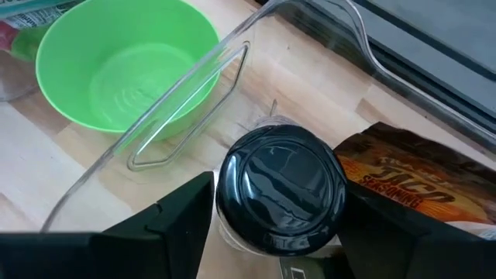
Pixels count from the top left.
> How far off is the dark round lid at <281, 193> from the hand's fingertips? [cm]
2.9
